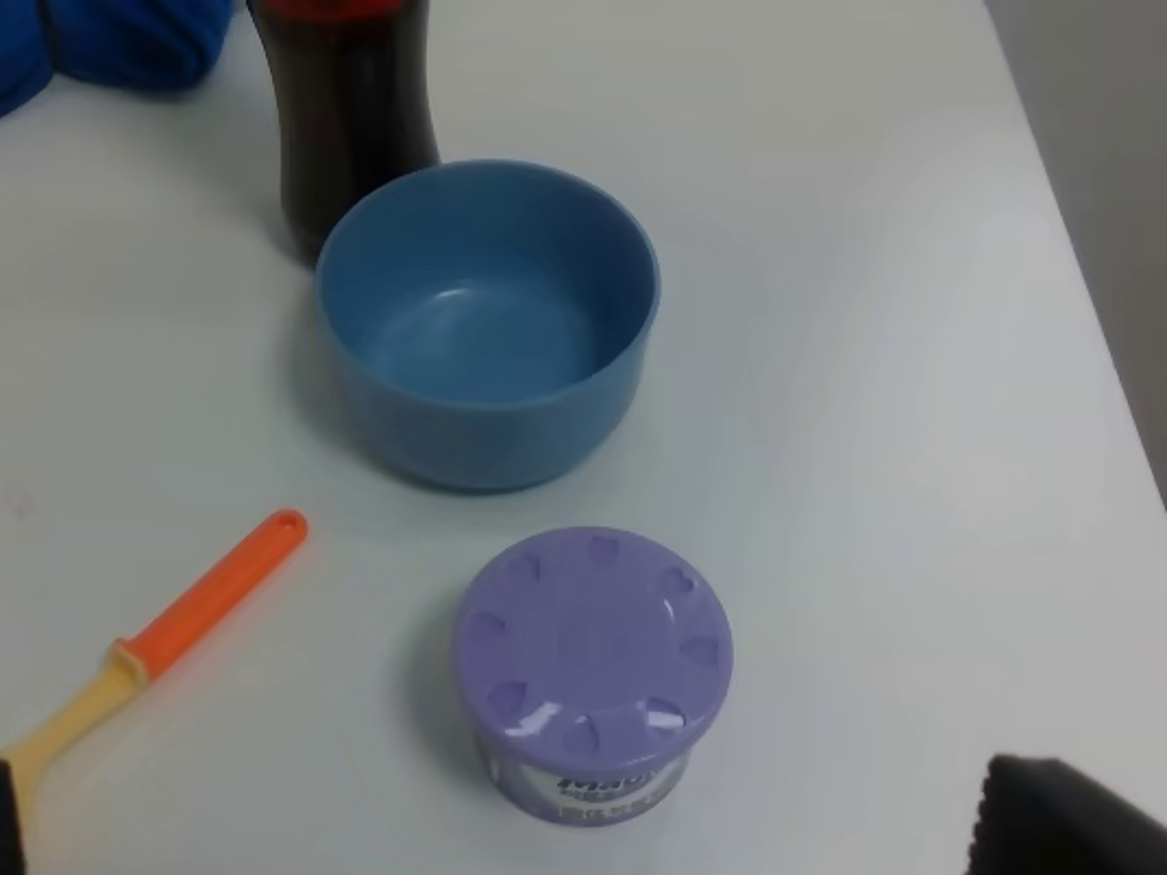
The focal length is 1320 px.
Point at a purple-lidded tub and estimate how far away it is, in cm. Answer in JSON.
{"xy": [591, 673], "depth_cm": 35.2}
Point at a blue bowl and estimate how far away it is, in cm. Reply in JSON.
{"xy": [486, 321], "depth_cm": 49.3}
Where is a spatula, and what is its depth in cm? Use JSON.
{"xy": [146, 641], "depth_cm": 41.0}
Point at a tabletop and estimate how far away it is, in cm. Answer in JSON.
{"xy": [906, 327], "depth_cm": 50.5}
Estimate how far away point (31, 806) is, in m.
0.389
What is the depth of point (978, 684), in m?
0.416
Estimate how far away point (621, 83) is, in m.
0.588
